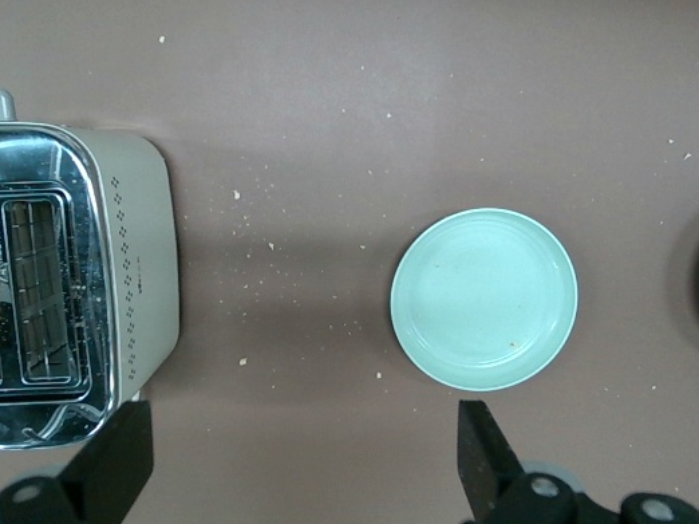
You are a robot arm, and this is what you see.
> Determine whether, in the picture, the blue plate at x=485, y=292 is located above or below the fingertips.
Above.
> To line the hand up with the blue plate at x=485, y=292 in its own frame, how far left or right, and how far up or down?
16.8 cm right and 5.7 cm down.
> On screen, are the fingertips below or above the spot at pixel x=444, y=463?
Above.
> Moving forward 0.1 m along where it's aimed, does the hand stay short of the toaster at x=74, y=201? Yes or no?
Yes.
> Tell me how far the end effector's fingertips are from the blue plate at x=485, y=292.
43.4 cm.
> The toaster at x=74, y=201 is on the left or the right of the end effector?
Left.
